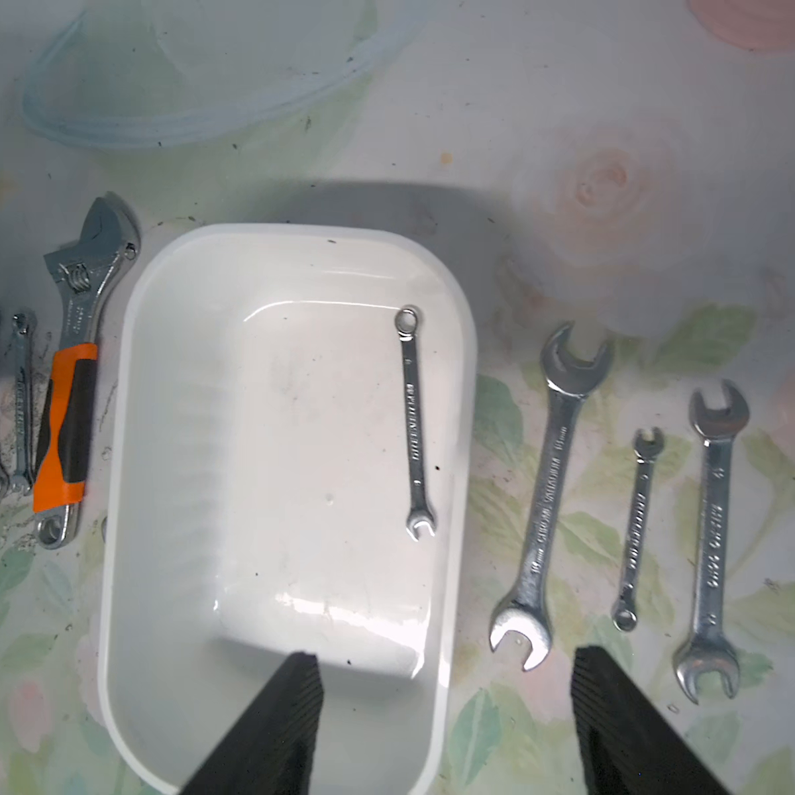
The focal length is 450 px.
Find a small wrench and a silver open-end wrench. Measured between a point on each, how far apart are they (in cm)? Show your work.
Small wrench: at (646, 448), depth ≈ 23.6 cm
Silver open-end wrench: at (421, 520), depth ≈ 25.3 cm
Gap in the image plane ≈ 12.5 cm
Depth gap = 25.3 − 23.6 = 1.7 cm
Straight-line distance = √(gap in the image plane² + depth gap²) = √(12.5² + 1.7²) = 12.6 cm
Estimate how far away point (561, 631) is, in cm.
24.4
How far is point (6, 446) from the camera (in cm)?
29.8
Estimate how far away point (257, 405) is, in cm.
26.7
